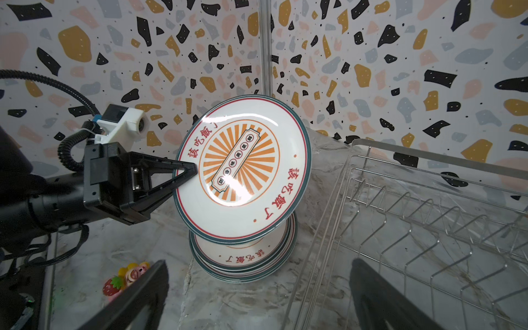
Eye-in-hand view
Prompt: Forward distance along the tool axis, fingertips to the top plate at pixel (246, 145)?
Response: 0.167m more.

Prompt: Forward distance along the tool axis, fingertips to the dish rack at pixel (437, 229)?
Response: 0.190m more.

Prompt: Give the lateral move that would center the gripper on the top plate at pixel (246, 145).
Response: Looks like 0.015m left.

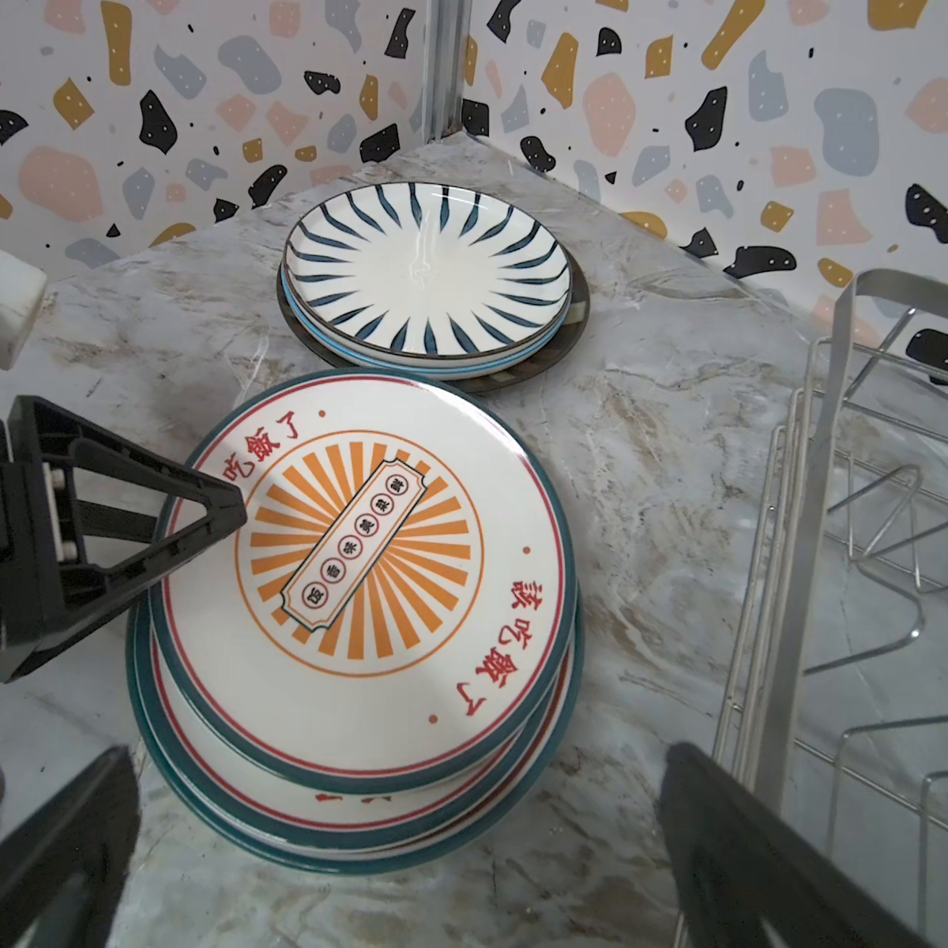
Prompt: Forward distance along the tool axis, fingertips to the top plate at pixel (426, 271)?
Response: 0.346m more.

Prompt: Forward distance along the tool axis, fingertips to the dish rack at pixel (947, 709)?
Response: 0.110m more.

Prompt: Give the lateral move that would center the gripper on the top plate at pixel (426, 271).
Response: Looks like 0.023m right.

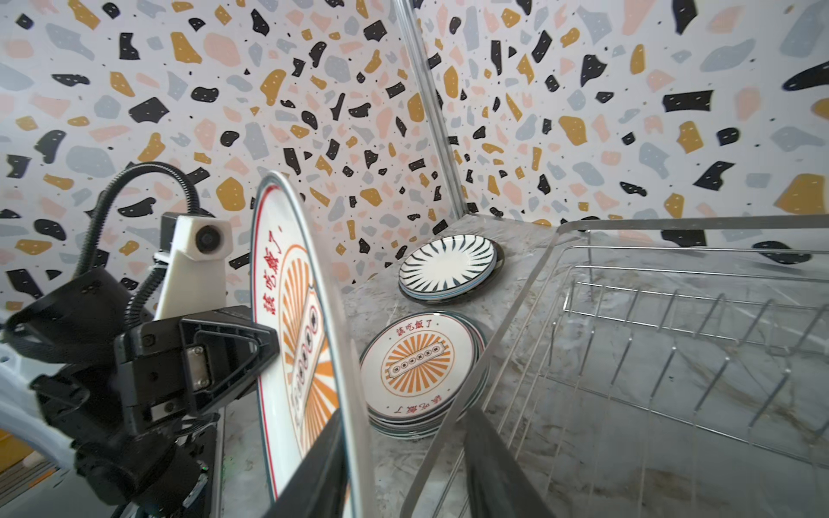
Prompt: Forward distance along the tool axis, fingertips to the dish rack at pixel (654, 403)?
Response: 0.135m more.

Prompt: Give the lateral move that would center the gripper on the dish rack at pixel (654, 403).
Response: Looks like 0.253m right.

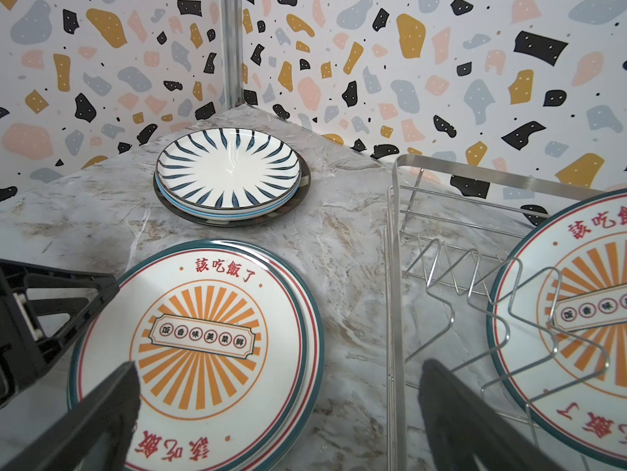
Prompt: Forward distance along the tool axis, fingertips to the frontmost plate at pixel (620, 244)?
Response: 0.121m more.

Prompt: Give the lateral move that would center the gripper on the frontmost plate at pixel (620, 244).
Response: Looks like 0.260m right.

